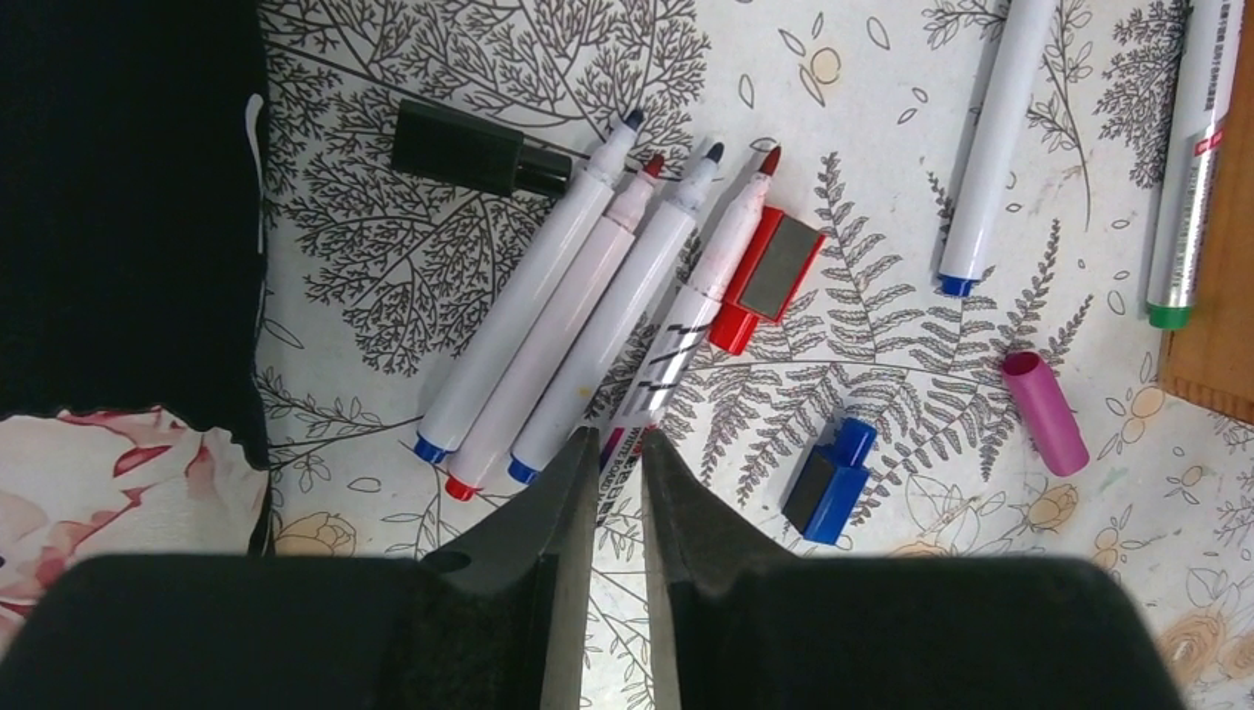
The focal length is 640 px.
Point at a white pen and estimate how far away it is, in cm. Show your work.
Pixel: (559, 237)
Endpoints: (423, 459), (637, 110)
Size in pixels = √((637 − 423)² + (459 − 110)²) = 409 px
Real size ≈ 8.7 cm
Distance = focal length × real size / size in pixels = 640 × 8.7 / 409 = 13.6 cm
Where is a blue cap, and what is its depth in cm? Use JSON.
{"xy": [956, 287], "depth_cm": 16.0}
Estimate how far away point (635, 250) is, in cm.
13.8
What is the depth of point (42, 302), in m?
0.09
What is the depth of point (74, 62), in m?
0.09
